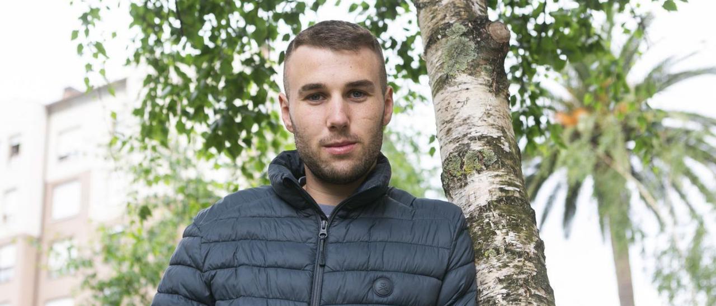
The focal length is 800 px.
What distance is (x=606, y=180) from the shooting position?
19203 mm

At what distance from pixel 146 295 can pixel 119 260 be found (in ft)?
2.86

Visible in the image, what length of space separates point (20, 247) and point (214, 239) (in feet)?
110

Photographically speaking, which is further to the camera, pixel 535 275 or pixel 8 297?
pixel 8 297

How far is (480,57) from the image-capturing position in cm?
328

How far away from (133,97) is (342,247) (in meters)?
27.8

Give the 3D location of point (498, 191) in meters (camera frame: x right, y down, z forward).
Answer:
(0.51, 0.14, 2.89)

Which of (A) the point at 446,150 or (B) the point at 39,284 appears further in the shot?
(B) the point at 39,284

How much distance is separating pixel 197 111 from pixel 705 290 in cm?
1029

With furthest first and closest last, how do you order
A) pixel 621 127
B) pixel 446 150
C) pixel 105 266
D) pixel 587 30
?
pixel 105 266 → pixel 621 127 → pixel 587 30 → pixel 446 150

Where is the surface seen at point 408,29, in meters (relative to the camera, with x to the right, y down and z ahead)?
(0.42, -1.02, 6.59)

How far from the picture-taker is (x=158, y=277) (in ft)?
47.3

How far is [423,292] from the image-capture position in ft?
8.39

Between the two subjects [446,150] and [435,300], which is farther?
[446,150]

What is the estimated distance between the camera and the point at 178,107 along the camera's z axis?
8195mm

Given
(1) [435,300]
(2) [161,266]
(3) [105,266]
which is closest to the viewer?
(1) [435,300]

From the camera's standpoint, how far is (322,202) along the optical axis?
9.23ft

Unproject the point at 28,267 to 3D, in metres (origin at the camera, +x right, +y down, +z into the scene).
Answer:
(-13.52, 4.69, 32.72)

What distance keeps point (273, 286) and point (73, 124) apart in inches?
1295

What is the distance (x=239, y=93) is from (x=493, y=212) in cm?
383

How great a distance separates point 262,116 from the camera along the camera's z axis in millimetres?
6469

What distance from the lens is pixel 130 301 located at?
1487 centimetres

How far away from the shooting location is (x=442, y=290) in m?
2.60
